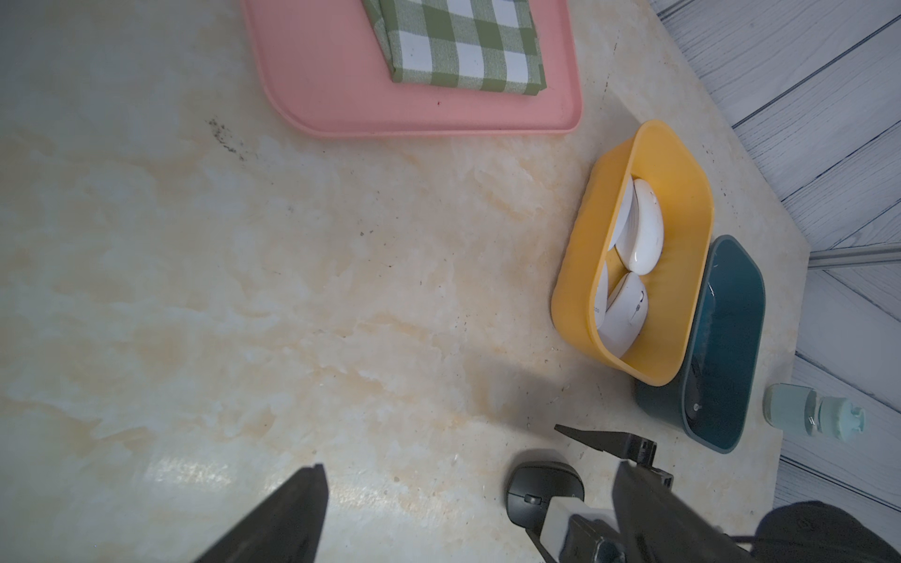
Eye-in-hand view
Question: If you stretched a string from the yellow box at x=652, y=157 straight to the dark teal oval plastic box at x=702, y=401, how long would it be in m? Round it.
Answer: Around 0.33 m.

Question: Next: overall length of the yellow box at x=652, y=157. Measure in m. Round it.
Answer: Around 0.24 m.

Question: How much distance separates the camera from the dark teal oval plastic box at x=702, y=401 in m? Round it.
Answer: Around 0.45 m.

